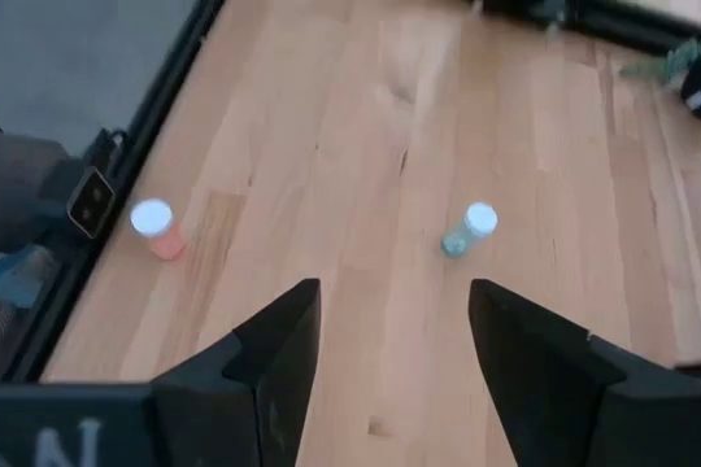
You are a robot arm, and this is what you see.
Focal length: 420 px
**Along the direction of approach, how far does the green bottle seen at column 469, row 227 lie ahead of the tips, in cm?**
23 cm from the fingertips.

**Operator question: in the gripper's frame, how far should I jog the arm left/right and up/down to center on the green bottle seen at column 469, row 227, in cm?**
The gripper should go 8 cm to the right and 6 cm down.

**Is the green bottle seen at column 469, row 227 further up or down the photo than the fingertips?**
In the photo, the green bottle seen at column 469, row 227 appears further up.

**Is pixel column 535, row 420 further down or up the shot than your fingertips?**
In the shot, pixel column 535, row 420 appears further down.

